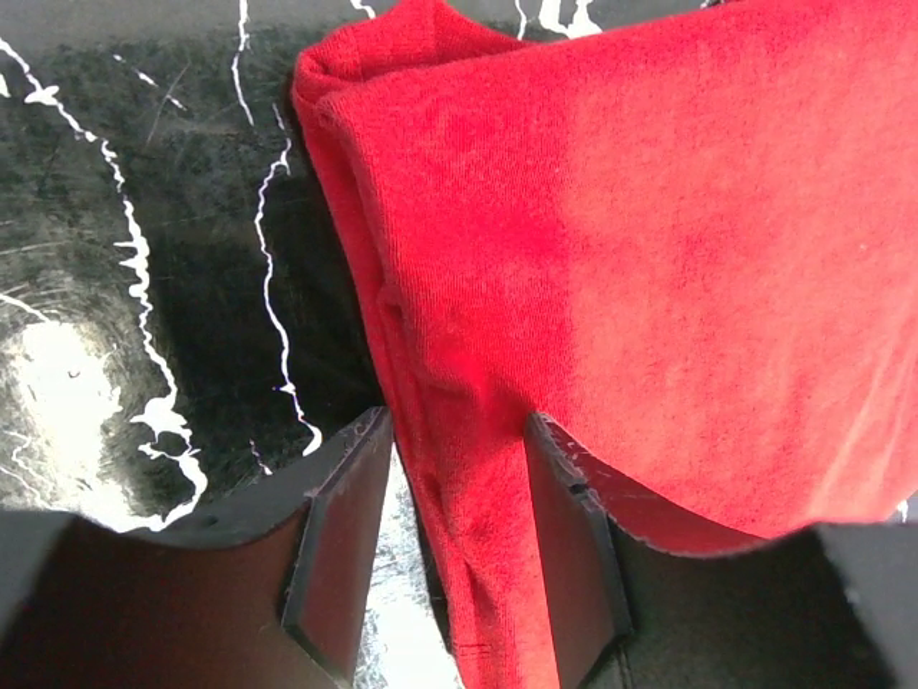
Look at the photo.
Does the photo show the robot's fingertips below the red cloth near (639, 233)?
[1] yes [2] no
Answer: [1]
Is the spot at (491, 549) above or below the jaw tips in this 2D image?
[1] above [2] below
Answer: [2]
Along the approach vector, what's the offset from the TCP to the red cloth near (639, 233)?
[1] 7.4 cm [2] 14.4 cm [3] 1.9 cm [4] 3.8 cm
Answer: [4]
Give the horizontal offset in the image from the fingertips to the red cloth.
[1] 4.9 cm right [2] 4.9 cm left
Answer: [1]
